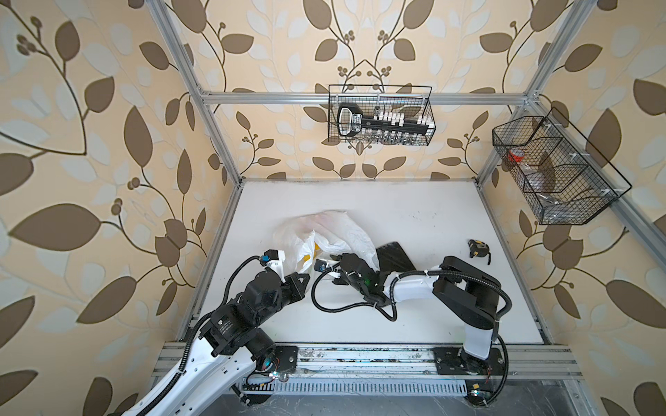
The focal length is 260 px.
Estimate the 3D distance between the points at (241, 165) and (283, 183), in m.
0.217
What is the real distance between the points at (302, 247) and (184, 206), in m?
0.478
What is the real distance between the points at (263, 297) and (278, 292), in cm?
3.0
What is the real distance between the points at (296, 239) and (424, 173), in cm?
76.1
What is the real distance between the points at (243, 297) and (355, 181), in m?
0.833
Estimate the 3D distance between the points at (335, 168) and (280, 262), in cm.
65.8
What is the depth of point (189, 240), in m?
0.913
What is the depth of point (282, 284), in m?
0.631
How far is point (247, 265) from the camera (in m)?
0.695
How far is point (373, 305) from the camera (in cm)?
66.6
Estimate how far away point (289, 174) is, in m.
1.251
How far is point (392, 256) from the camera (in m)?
0.961
